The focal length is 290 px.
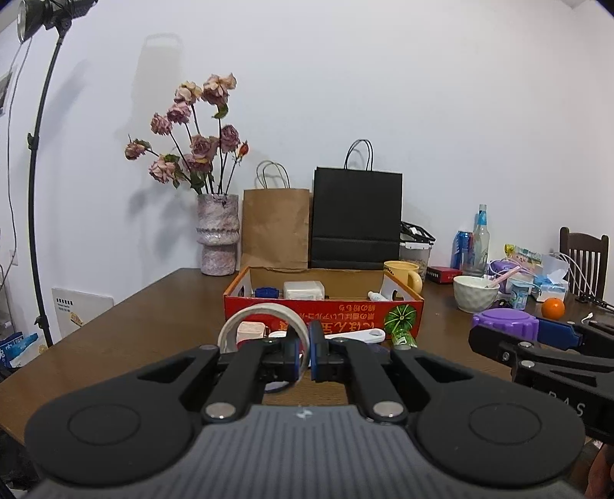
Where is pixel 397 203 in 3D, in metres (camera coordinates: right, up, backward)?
(0.260, 0.149, -0.775)

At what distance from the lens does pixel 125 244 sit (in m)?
0.919

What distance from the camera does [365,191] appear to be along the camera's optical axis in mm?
776

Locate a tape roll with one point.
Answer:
(246, 321)

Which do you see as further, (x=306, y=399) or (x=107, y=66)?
(x=107, y=66)

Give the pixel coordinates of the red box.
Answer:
[323, 313]

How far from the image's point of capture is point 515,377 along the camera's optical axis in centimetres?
9.9

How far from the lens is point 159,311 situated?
0.520m

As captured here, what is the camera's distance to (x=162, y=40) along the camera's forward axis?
0.773 metres

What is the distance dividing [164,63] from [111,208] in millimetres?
585

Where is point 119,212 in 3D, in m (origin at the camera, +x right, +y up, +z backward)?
(-0.692, 0.161, -0.897)

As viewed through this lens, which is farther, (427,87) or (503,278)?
(427,87)

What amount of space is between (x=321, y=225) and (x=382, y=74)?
1.871ft

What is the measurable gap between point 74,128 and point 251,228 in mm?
942

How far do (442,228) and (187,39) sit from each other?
1.167m

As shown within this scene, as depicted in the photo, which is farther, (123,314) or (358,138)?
(358,138)

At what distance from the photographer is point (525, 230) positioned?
0.889 m

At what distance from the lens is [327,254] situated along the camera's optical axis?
0.803 m

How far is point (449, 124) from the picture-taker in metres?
0.828
